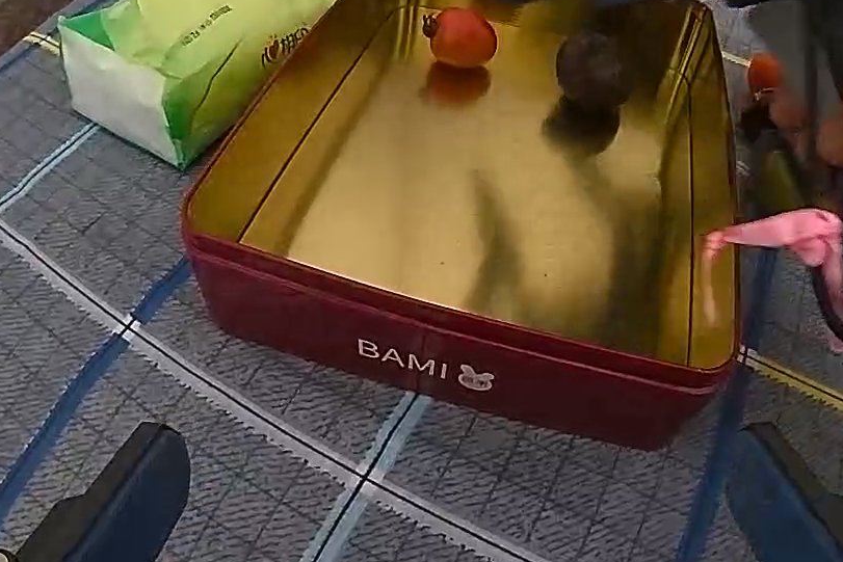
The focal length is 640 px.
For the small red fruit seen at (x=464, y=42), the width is 3.2cm.
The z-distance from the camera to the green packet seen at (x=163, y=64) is 23.4cm.
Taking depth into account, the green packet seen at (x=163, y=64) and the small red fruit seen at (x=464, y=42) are 14.5cm apart.
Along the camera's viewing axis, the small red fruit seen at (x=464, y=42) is 30.6cm out.
